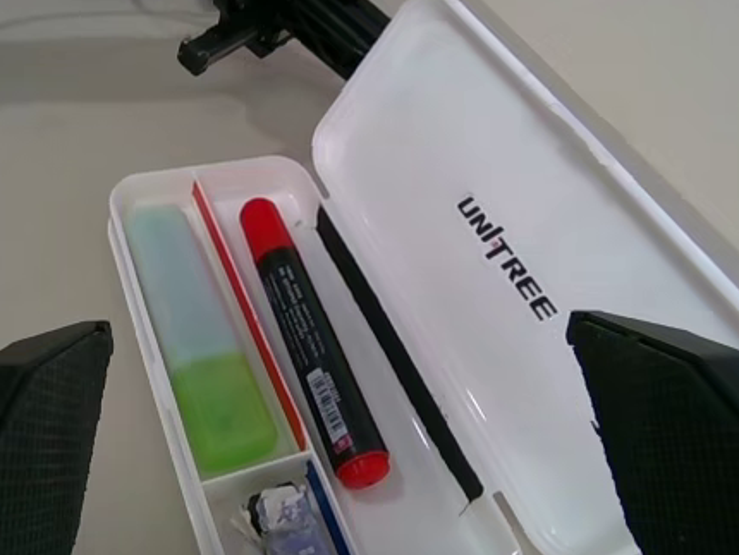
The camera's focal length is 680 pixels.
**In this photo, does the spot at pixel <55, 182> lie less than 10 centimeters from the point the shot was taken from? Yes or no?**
No

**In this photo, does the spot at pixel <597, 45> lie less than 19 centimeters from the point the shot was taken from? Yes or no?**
No

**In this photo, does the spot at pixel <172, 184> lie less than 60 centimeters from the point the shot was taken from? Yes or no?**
Yes

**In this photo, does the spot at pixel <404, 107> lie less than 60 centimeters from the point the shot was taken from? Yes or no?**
Yes

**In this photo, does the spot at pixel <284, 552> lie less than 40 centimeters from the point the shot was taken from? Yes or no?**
Yes

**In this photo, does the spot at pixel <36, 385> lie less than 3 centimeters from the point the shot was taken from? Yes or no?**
No

